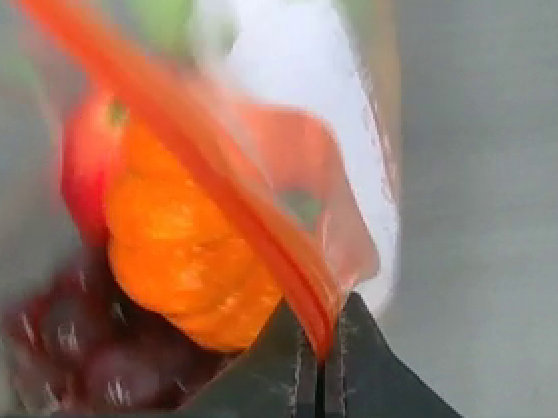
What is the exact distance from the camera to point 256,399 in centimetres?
8.9

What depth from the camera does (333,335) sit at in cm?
11.4

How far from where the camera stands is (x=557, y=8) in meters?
0.384

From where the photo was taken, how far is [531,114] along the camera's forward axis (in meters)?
0.379

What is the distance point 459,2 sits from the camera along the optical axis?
1.272 ft

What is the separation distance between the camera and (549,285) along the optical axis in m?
0.369

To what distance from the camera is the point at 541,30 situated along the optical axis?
383 millimetres

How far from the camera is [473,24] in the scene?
386 millimetres
